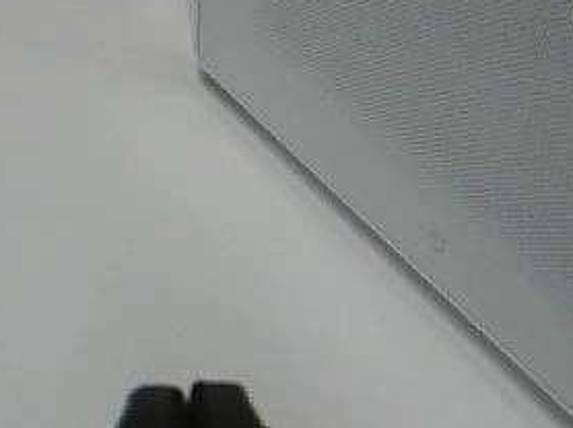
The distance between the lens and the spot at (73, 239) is 17.8 in.
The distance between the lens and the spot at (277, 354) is 16.5 in.
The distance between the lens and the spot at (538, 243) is 15.1 in.
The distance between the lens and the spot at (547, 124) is 13.9 in.
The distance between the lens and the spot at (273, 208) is 18.6 in.
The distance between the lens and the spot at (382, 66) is 16.2 in.
